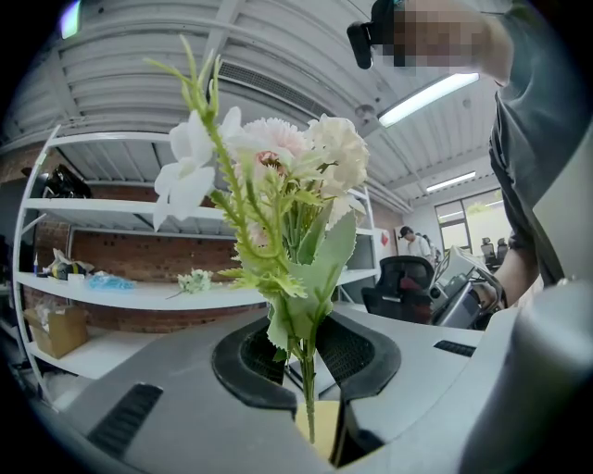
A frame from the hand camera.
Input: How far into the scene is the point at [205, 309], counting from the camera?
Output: 978 millimetres
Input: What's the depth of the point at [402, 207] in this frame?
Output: 3476 millimetres
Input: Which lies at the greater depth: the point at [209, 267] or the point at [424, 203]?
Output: the point at [424, 203]
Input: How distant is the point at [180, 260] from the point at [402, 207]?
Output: 4824 millimetres
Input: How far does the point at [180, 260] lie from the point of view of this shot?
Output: 940 millimetres
